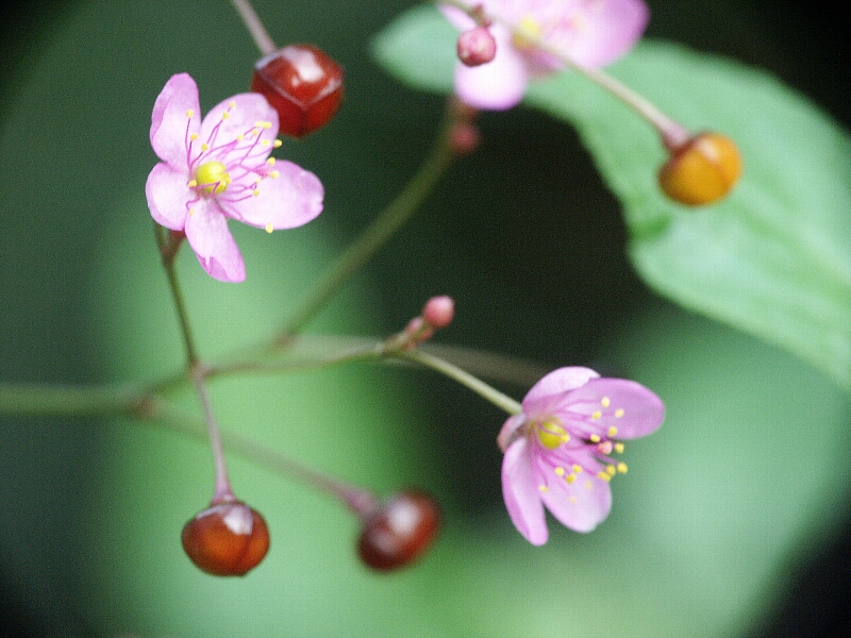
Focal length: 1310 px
Question: the dark red seed capsule at column 300, row 87 vs the point at column 248, row 489, which is further away
Answer: the point at column 248, row 489

Question: At what distance from the camera does the thin stem at column 374, row 234 appear, in mm? No need to be exact.
Answer: 72 millimeters

Question: From the camera's point of view, is the pink flower petal at column 612, row 406 more than 130 millimeters away?
Answer: no

Question: What's the range from the camera to the pink flower at column 223, row 173, in mm? No need to be exact.
Answer: 60 millimeters

